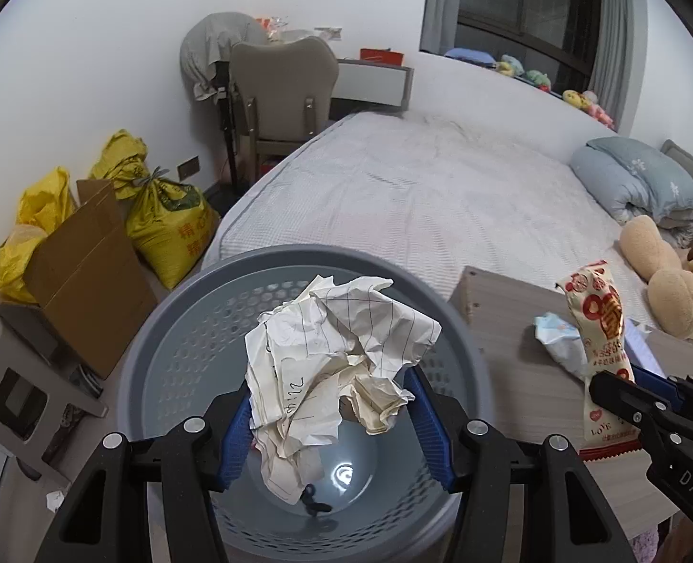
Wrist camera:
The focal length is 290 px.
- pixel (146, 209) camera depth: 93.8 cm
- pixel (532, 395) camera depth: 20.3 cm
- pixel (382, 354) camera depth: 10.1 cm
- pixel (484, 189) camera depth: 73.0 cm
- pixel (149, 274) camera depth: 106.5 cm
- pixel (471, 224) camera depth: 56.6 cm
